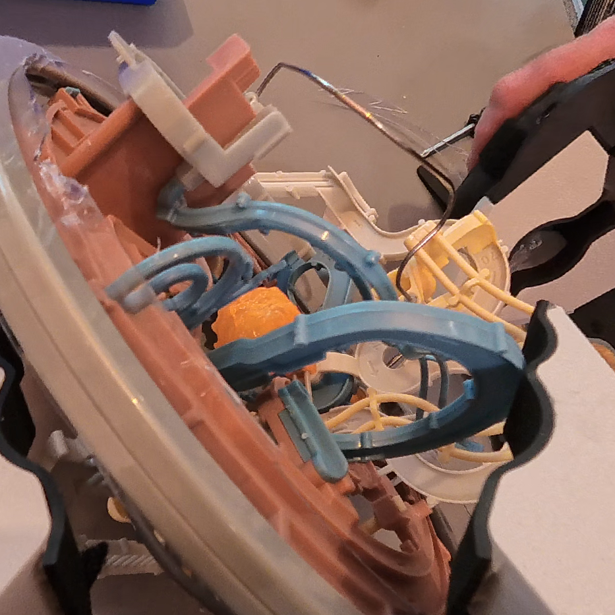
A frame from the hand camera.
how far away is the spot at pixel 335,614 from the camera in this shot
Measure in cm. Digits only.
7.9
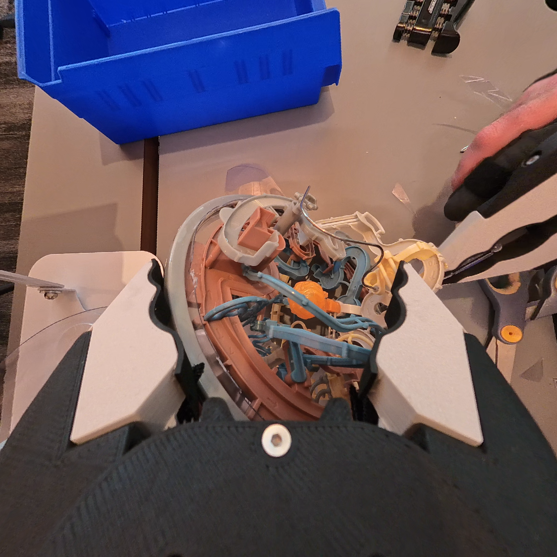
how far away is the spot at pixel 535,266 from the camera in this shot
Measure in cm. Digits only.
17.1
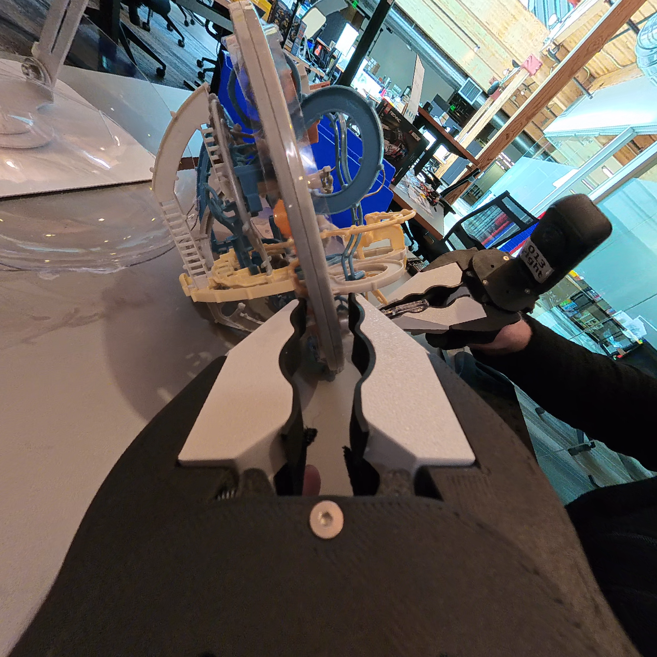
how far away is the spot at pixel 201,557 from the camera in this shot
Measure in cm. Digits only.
4.5
